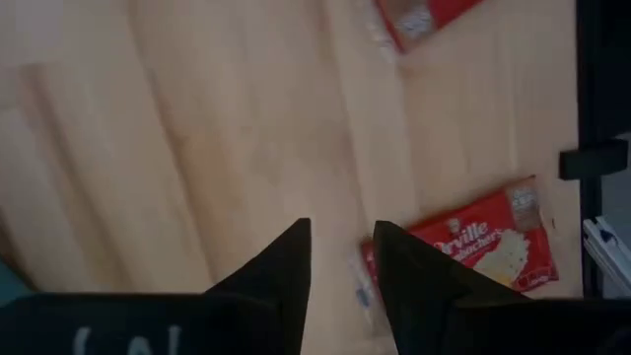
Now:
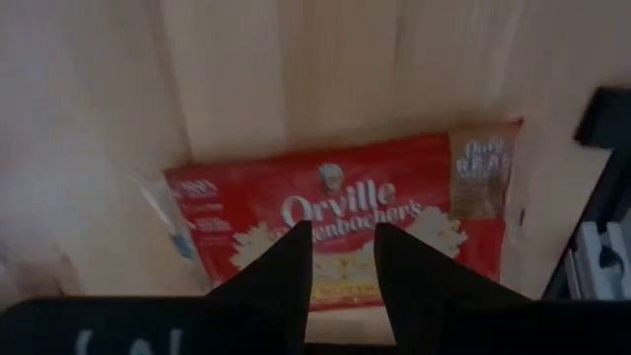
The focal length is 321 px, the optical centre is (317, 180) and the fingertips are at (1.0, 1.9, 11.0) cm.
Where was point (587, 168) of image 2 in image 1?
[571, 190]
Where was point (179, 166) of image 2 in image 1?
[364, 241]
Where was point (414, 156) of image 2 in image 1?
[491, 204]
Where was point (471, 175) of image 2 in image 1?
[521, 207]
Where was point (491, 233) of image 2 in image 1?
[540, 236]
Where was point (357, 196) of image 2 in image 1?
[468, 233]
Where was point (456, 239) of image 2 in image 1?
[525, 244]
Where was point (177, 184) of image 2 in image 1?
[370, 251]
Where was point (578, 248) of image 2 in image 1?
[588, 235]
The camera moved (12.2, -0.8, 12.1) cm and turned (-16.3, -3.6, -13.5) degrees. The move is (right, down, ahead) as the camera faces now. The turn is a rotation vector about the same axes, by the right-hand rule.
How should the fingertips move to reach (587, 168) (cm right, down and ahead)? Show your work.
Same point in image 1: (571, 190)
Lens distortion: small, but the shift is too small to rely on once the turn is undone
Estimated depth ≈ 15.5 cm
Right of the camera ≈ 13.2 cm
Down from the camera ≈ -0.6 cm
Offset = (right, down, depth) - fingertips = (13.2, -0.6, 15.5) - (1.0, 1.9, 11.0) = (12.2, -2.5, 4.5) cm
Between the fingers? no
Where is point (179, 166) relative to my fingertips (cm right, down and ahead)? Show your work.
Same point in image 1: (364, 241)
Lens distortion: small
Corrected for the turn = (364, 241) rotated by (16.3, 3.6, 13.5) degrees = (379, 161)
Disparity in x = 379 - 179 = 200 px
Pixels from centre = 379 - 317 = 62 px
Depth = (focal length × move right - pixels from centre × move ahead) / disparity = (321 × 12.2 - 62 × 12.1) / 200 = (3916.2 - 750.2) / 200 = 3166 / 200 = 15.8 cm
Right of the camera = (x - centre x) × depth / focal length = (179 - 317) × 15.8 / 321 = -6.8 cm
Down from the camera = (y - centre y) × depth / focal length = (166 - 180) × 15.8 / 321 = -0.7 cm
Offset = (right, down, depth) - fingertips = (-6.8, -0.7, 15.8) - (1.0, 1.9, 11.0) = (-7.8, -2.6, 4.8) cm
Between the fingers? no
